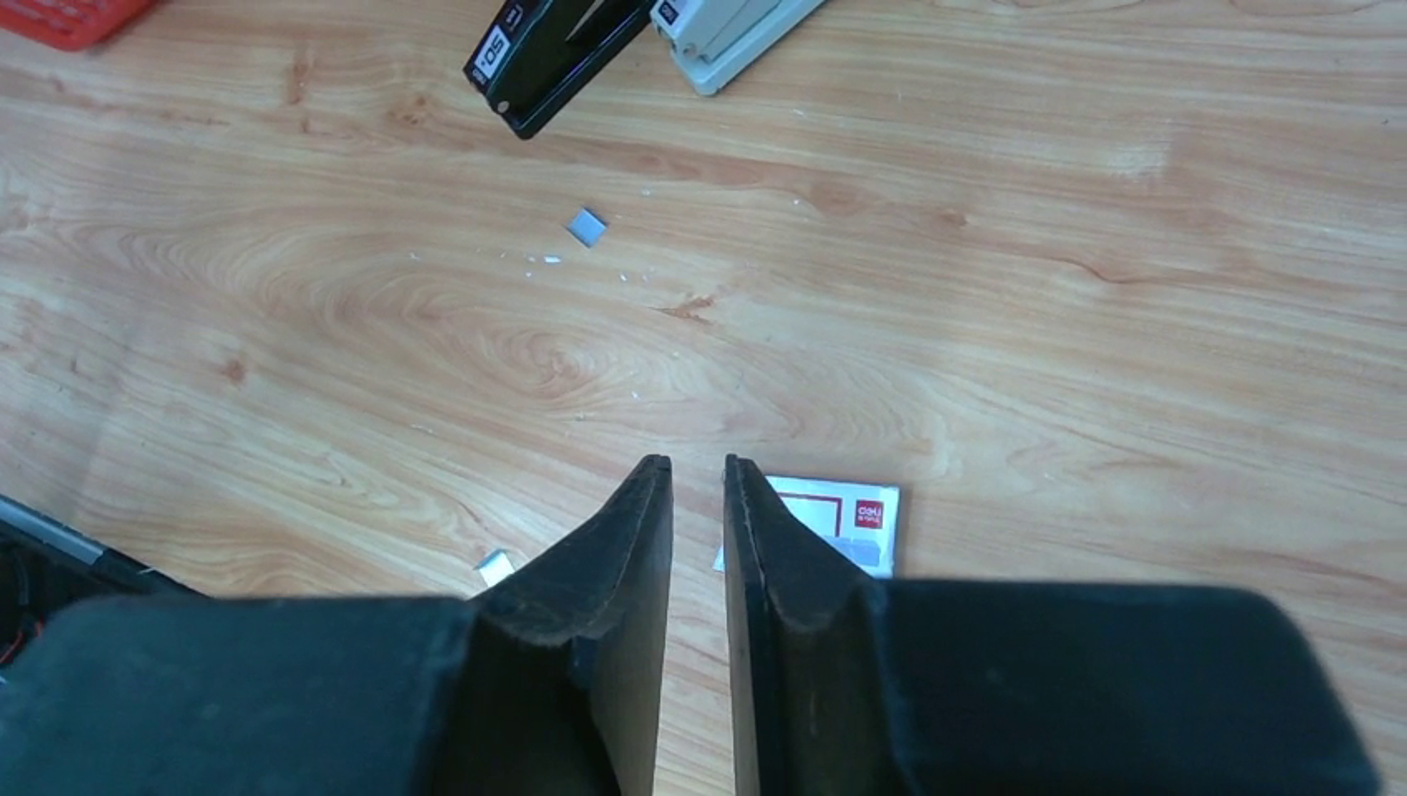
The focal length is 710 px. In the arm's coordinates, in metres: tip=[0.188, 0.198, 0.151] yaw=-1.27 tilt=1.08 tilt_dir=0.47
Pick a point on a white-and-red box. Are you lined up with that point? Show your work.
White-and-red box: at (847, 513)
Where the gripper would land if it went straight down: (797, 499)
Gap right in the picture: about 0.020 m
Gap up in the picture: about -0.006 m
Picture right, in the arm's axes = (cos(yaw), sin(yaw)) = (cos(-1.27), sin(-1.27)) = (0.296, -0.955)
Picture up, in the arm's axes = (-sin(yaw), cos(yaw)) = (0.955, 0.296)
Move = gap right * picture right + gap up * picture up = 0.020 * (0.296, -0.955) + (-0.006) * (0.955, 0.296) = (0.000, -0.021) m
New position = tip + move = (0.188, 0.198) + (0.000, -0.021) = (0.188, 0.177) m
Distance to move = sqrt(0.000^2 + (-0.021)^2) = 0.021 m
Lined up (within 0.02 m)? 0.021 >= 0.02, so no
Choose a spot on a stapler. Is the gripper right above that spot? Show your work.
Stapler: at (555, 40)
Where the gripper would land if it went straight down: (797, 499)
Gap right in the picture: about -0.095 m
Gap up in the picture: about 0.202 m
Picture right, in the arm's axes = (cos(yaw), sin(yaw)) = (cos(-1.27), sin(-1.27)) = (0.296, -0.955)
Picture up, in the arm's axes = (-sin(yaw), cos(yaw)) = (0.955, 0.296)
Move = gap right * picture right + gap up * picture up = -0.095 * (0.296, -0.955) + 0.202 * (0.955, 0.296) = (0.165, 0.151) m
New position = tip + move = (0.188, 0.198) + (0.165, 0.151) = (0.353, 0.349) m
Distance to move = sqrt(0.165^2 + 0.151^2) = 0.224 m
Lined up (within 0.02 m)? 0.224 >= 0.02, so no
